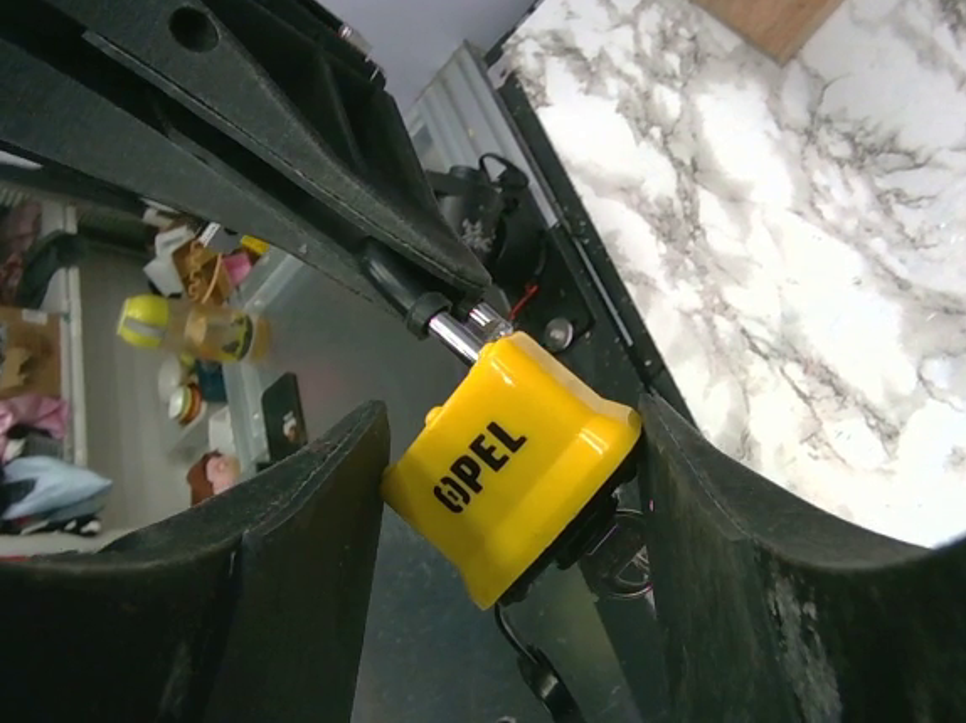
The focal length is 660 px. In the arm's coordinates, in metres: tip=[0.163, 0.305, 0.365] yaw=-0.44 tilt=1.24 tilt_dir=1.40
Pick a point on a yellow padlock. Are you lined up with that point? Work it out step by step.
Yellow padlock: at (514, 480)
Where the gripper would land if it went straight down: (515, 410)
Gap right in the picture ≈ 0.013 m
Gap up in the picture ≈ -0.016 m
Picture right, in the arm's axes = (cos(yaw), sin(yaw)) = (cos(-0.44), sin(-0.44)) = (0.905, -0.426)
Picture up, in the arm's axes = (-sin(yaw), cos(yaw)) = (0.426, 0.905)
Move = gap right * picture right + gap up * picture up = 0.013 * (0.905, -0.426) + (-0.016) * (0.426, 0.905) = (0.005, -0.020) m
New position = tip + move = (0.163, 0.305) + (0.005, -0.020) = (0.168, 0.285) m
Length of the move = sqrt(0.005^2 + (-0.020)^2) = 0.021 m
Lined up (within 0.02 m)? 0.021 >= 0.02, so no
